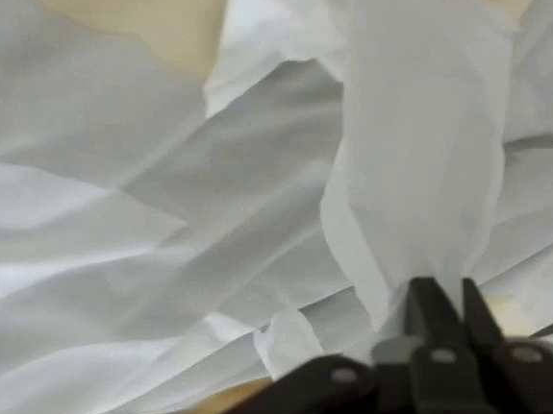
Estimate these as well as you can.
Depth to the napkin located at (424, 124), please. 17.3 cm.
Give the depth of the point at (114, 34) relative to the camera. 26.2 cm.
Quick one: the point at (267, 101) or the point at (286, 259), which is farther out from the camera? The point at (286, 259).
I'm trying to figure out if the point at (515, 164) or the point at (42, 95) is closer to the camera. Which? The point at (42, 95).
